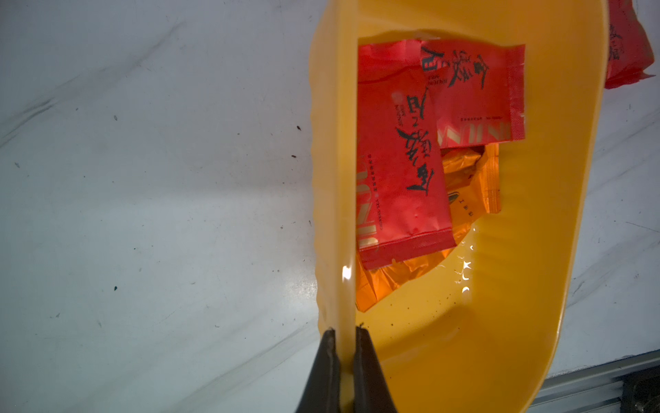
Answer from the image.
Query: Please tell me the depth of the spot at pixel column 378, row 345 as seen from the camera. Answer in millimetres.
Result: Around 220 millimetres.
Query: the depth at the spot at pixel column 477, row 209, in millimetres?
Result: Around 181 millimetres.
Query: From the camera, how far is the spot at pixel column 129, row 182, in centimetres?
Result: Around 16.9 centimetres.
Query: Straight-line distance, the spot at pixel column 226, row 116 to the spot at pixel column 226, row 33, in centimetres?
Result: Around 5.3 centimetres.
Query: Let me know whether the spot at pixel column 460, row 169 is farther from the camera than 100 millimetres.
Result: Yes.
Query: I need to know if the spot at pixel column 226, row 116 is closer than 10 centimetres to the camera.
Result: No.
